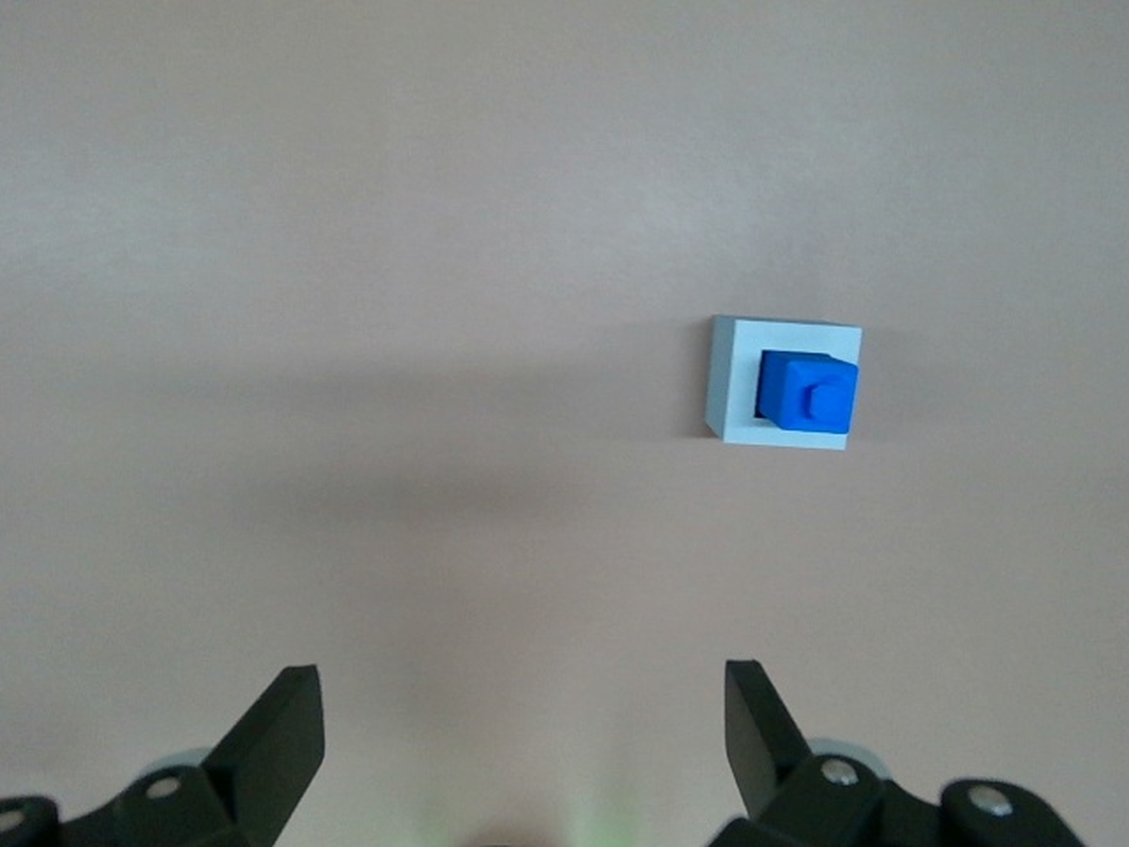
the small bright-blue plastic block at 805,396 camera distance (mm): 452
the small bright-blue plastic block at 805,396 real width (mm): 65
